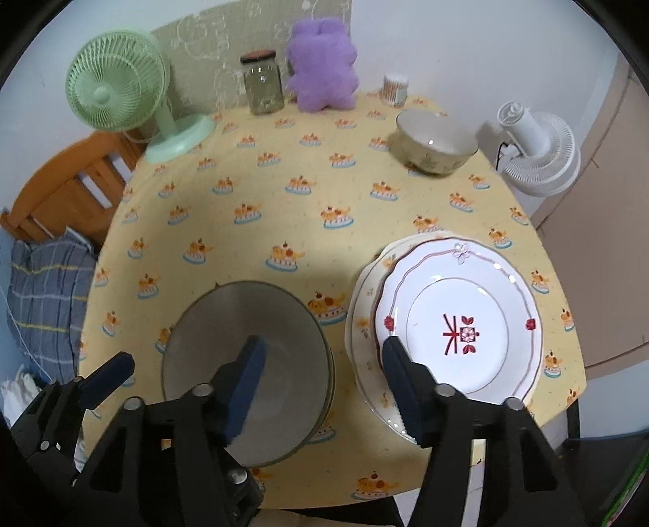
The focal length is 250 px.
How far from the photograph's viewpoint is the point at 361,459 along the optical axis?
18.1 centimetres

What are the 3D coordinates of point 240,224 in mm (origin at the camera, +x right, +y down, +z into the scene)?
(-105, -68, 302)

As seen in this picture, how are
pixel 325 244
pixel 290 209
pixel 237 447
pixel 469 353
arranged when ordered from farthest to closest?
pixel 290 209
pixel 325 244
pixel 469 353
pixel 237 447

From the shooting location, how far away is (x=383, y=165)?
13.62 inches

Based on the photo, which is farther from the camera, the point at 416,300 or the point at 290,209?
the point at 290,209

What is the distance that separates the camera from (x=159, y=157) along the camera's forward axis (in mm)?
387

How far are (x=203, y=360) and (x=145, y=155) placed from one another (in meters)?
0.529

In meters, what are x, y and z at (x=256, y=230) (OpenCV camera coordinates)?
(-0.081, -0.058, 0.296)

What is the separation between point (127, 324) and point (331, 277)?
267 mm

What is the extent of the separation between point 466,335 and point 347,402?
0.421ft

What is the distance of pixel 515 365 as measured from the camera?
174 mm

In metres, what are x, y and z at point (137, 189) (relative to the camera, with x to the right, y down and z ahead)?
(-0.353, -0.169, 0.357)

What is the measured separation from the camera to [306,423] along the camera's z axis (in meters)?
0.126

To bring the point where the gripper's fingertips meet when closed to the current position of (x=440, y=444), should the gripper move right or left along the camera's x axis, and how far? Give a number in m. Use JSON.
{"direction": "right", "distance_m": 0.030}

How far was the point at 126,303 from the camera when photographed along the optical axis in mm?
258

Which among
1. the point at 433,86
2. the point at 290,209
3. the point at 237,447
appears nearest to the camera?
the point at 237,447

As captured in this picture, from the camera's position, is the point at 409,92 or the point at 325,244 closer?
the point at 325,244

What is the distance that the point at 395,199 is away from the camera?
31.3 cm

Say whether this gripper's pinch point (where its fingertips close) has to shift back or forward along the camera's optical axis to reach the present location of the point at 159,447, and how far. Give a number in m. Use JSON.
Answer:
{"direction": "back", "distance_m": 0.069}

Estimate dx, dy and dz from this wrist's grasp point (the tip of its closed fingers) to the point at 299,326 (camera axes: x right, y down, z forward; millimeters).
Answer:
(-16, -5, 27)

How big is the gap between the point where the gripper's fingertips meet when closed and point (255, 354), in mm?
39

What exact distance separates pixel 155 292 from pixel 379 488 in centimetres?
33.3

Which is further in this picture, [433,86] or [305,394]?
[433,86]

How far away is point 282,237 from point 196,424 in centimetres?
24.9

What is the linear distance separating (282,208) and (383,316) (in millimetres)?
196

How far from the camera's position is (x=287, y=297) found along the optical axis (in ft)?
0.531

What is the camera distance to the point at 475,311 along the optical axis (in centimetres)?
21.4
